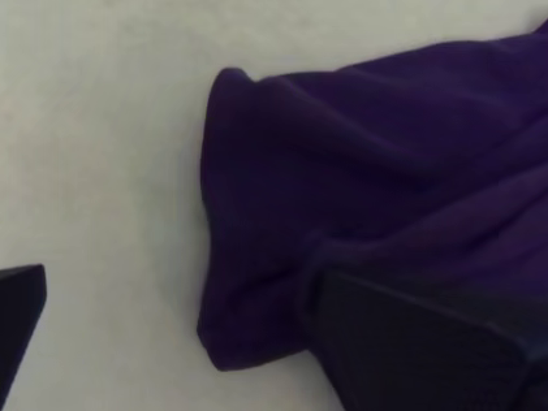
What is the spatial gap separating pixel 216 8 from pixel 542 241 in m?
0.202

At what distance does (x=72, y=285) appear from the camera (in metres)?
0.178

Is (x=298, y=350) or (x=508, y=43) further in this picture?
(x=508, y=43)

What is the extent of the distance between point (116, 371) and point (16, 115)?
0.425ft

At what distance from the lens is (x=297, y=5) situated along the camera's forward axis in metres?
0.223

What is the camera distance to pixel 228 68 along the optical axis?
0.205 m

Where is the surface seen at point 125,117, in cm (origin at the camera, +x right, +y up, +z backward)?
(-6.8, 4.0, -19.6)

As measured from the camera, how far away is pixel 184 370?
0.594ft

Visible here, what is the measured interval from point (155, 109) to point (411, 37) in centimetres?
14.7

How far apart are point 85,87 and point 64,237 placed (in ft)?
0.239

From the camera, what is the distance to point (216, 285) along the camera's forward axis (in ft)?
0.572

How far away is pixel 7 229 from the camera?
177 mm

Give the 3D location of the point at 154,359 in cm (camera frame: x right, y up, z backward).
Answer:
(-4.8, -6.7, -17.9)

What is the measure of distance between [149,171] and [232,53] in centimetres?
7.1

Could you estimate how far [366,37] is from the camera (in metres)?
0.227

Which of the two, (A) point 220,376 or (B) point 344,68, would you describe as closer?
(A) point 220,376

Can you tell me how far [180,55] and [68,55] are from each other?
5.7 cm

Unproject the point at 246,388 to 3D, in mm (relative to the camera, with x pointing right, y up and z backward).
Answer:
(-9, -79, -184)

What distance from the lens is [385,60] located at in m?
0.218

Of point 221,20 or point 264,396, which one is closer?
point 264,396

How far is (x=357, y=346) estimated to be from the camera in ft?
0.292
